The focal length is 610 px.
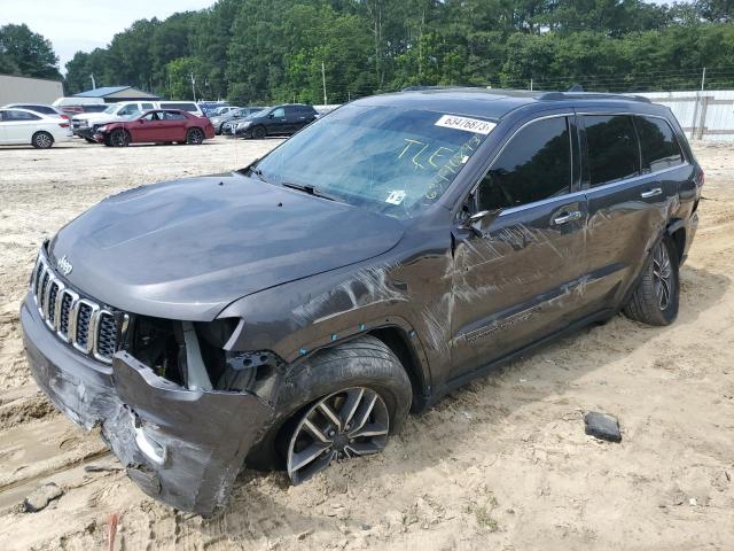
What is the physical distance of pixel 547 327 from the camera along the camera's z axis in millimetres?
3914

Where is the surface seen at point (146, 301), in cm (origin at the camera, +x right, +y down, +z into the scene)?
(-86, 10, 239)

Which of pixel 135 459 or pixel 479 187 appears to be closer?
pixel 135 459

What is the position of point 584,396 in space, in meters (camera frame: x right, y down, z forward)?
(1.40, 0.78, 3.95)

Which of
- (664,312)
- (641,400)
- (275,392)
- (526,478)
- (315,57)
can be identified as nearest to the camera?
(275,392)

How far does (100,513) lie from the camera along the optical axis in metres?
2.73

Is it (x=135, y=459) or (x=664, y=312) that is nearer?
(x=135, y=459)

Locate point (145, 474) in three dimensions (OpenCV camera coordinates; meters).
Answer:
(-0.87, 0.78, 2.39)

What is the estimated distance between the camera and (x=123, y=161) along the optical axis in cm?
1634

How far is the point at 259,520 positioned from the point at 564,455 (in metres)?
1.67

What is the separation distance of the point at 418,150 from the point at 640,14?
89.8 metres

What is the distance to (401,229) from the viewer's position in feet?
9.77

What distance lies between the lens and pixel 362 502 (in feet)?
9.45

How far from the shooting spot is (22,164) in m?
15.3

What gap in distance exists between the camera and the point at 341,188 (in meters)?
3.45

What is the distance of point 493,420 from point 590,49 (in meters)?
60.9

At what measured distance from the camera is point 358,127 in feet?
12.8

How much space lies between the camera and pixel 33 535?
2.61 metres

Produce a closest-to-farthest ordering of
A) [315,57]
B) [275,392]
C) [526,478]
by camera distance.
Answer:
[275,392] → [526,478] → [315,57]

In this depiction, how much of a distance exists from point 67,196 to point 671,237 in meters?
9.15

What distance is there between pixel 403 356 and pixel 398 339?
0.11 meters

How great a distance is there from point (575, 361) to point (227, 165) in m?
12.2
